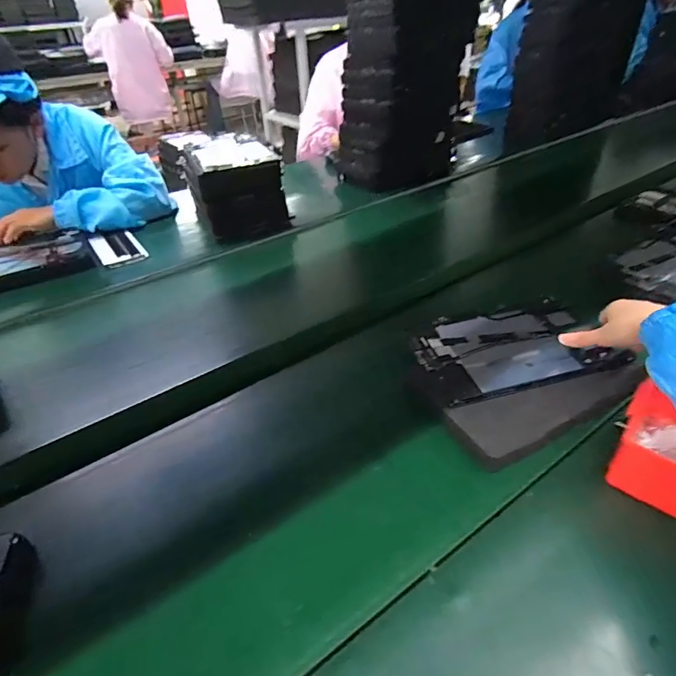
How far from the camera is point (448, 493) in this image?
1.391 ft

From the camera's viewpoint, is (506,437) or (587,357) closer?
(506,437)

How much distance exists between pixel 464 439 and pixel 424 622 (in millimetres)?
174

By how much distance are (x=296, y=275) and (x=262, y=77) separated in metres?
1.854

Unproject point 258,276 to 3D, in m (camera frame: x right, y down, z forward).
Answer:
(-0.167, -0.130, 0.939)

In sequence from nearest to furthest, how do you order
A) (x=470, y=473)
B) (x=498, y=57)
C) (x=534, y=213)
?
(x=470, y=473) → (x=534, y=213) → (x=498, y=57)

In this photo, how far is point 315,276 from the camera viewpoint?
99.5 centimetres

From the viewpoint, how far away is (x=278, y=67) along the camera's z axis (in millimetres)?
2216

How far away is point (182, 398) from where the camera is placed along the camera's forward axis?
2.578 feet

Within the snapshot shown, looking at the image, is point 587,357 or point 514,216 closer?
point 587,357

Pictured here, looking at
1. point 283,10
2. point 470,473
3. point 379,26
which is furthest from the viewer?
point 283,10

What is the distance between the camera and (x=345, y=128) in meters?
1.012

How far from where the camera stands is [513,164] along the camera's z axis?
4.419ft

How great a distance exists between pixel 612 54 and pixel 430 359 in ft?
3.928

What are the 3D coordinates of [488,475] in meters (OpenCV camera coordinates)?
(0.143, 0.131, 0.424)

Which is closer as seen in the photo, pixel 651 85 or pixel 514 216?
pixel 514 216

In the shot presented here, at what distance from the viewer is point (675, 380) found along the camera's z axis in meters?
0.359

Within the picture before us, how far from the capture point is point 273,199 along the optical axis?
87.6 centimetres

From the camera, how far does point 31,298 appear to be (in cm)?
80.2

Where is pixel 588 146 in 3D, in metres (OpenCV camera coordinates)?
(0.689, -0.527, 1.227)

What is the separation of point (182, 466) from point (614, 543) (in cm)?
41.5

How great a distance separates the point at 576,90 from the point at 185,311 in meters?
1.215

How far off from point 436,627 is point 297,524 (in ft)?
0.533
